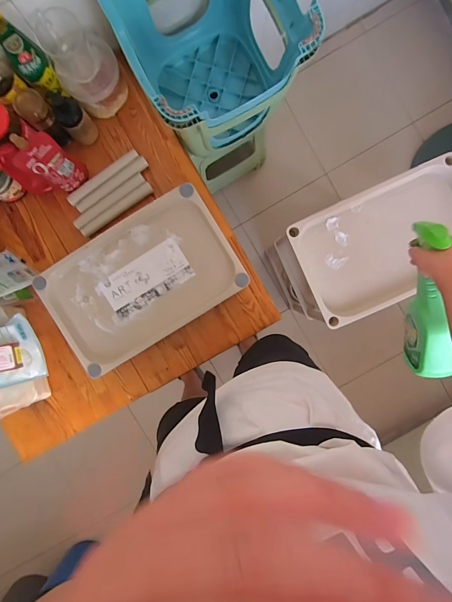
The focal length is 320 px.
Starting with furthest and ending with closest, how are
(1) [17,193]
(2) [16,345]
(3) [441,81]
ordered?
1. (3) [441,81]
2. (1) [17,193]
3. (2) [16,345]

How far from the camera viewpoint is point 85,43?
0.633m

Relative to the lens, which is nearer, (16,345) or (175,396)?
(16,345)

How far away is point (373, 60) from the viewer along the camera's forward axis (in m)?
1.311

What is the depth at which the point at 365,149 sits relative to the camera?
1.392 meters

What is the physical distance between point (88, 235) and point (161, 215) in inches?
7.55

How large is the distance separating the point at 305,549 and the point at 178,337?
746 millimetres

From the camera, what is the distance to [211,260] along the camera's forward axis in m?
0.761

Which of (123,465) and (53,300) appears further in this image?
(123,465)

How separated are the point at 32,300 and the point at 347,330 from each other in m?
1.030

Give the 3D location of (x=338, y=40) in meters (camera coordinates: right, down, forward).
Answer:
(0.452, -1.050, 1.289)

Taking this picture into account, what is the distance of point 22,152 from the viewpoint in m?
0.623

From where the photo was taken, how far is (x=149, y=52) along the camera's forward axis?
78.9 centimetres

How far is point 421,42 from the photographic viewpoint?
1.270 meters

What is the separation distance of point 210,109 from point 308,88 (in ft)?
2.359

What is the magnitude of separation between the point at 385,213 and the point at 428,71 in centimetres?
92.8

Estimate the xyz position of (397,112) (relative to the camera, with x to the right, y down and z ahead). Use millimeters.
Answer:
(710, -780, 1323)

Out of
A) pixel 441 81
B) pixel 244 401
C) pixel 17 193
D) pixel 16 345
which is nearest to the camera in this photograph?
pixel 244 401

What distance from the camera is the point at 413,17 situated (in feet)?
4.137

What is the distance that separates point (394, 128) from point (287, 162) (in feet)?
1.570

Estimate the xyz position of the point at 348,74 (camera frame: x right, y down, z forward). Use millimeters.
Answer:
(512, -949, 1336)

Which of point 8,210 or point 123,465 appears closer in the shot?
point 8,210

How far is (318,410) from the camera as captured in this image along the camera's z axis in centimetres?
39.8
